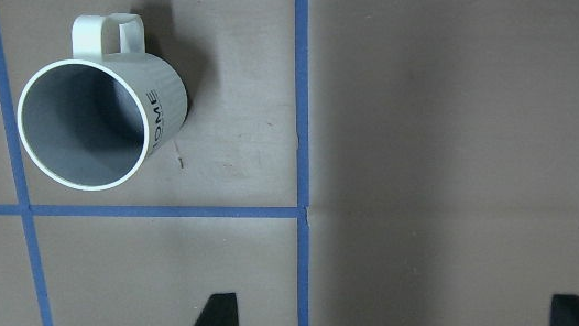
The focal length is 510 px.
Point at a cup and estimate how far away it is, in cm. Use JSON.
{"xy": [97, 110], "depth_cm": 40.4}
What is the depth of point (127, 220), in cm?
44.6
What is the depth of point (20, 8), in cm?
39.4
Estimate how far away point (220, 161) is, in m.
0.430
